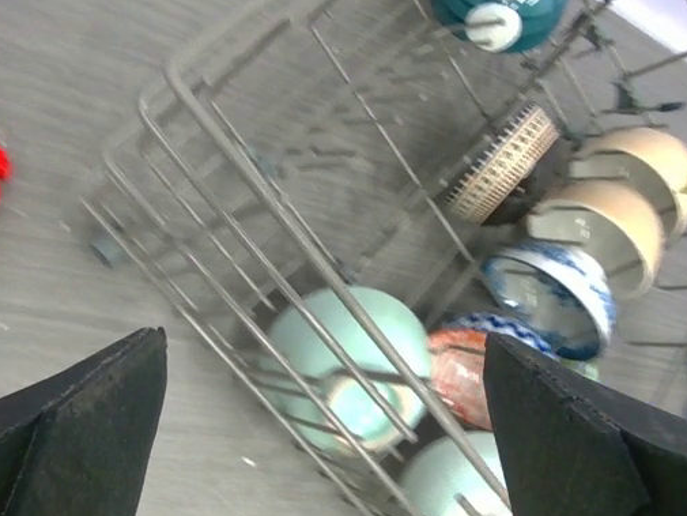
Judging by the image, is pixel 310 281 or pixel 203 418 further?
pixel 310 281

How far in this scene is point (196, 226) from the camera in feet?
1.413

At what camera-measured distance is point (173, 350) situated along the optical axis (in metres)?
0.412

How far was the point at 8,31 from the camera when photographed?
379mm

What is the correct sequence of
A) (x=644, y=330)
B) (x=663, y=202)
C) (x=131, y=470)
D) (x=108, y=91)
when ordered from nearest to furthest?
(x=131, y=470) → (x=108, y=91) → (x=663, y=202) → (x=644, y=330)

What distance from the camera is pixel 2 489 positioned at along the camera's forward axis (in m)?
0.074

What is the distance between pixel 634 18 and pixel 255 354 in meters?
0.649

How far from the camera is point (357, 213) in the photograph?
504mm

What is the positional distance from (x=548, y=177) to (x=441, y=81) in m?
0.160

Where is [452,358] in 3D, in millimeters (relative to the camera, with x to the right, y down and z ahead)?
(84, 78, 455)

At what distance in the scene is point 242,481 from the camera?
0.428 metres

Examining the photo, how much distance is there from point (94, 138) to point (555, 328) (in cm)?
36.9

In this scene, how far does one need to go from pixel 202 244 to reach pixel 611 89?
547mm

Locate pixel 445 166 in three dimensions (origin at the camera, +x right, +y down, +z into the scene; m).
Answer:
(0.096, -0.085, 0.558)

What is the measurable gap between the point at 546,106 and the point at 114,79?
44.9cm

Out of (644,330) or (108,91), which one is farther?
(644,330)

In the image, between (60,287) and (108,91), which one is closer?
(60,287)

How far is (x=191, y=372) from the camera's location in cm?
41.7

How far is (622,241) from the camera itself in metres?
0.476

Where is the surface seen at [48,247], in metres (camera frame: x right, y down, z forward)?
(-0.192, -0.007, 0.377)

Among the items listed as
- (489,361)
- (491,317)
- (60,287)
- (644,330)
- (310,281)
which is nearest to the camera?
(489,361)

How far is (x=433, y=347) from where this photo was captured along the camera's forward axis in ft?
1.499

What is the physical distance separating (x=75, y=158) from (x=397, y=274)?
27.4 cm
